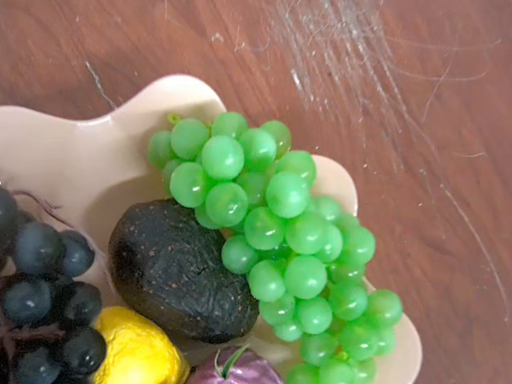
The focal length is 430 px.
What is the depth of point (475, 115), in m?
0.404
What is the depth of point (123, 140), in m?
0.228
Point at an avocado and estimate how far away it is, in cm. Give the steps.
Location: (173, 281)
Edges: (115, 228), (254, 322)
Span in the image = sqrt((254 - 115)^2 + (322 - 228)^2) = 168 px
Actual span: about 8.5 cm
Depth = focal length * actual span / span in the image = 430 * 8.5 / 168 = 21.8 cm
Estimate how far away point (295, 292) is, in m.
0.195
